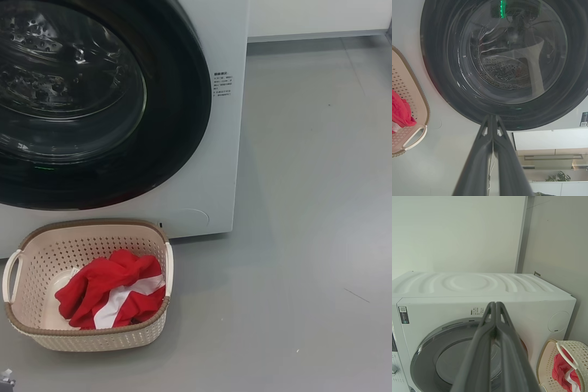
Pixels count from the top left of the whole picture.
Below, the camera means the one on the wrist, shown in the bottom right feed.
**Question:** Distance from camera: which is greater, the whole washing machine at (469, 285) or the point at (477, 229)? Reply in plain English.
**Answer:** Ranking the whole washing machine at (469, 285) and the point at (477, 229) by depth, the farther comes out as the point at (477, 229).

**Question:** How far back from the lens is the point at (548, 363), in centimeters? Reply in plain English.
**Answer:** From the lens, the point at (548, 363) is about 56.2 centimeters away.

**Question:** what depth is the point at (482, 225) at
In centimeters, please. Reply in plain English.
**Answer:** From where the picture was taken, the point at (482, 225) is about 96.6 centimeters away.

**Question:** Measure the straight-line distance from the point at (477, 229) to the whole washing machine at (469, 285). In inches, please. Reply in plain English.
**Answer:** Measured in 3D, the distance from the point at (477, 229) to the whole washing machine at (469, 285) is 21.1 inches.

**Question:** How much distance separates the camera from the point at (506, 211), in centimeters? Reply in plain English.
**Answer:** The point at (506, 211) appears at a camera distance of 95.1 centimeters.

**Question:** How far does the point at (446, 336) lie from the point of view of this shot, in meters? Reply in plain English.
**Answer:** The point at (446, 336) appears at a camera distance of 0.472 meters.

